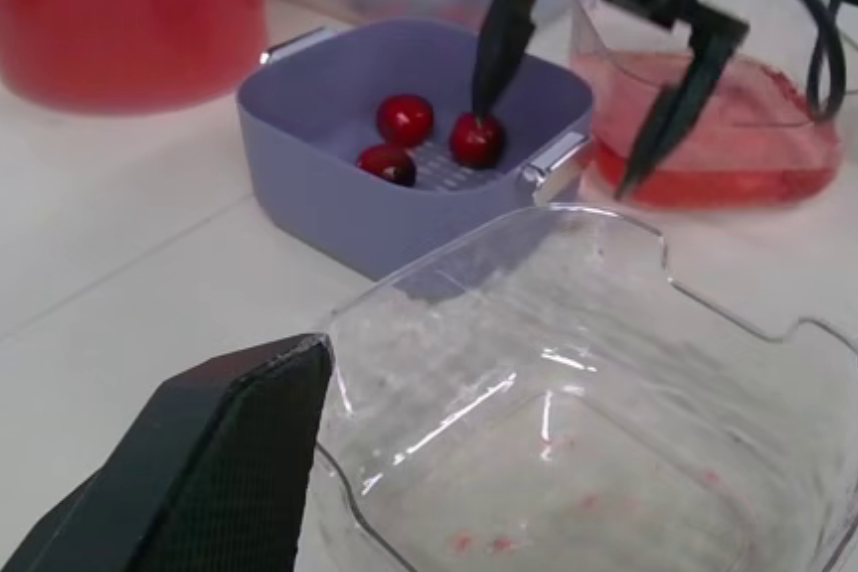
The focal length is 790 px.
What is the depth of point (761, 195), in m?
0.420
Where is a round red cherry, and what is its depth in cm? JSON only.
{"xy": [406, 118], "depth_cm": 42.1}
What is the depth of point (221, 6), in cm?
44.7
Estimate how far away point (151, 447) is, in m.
0.066
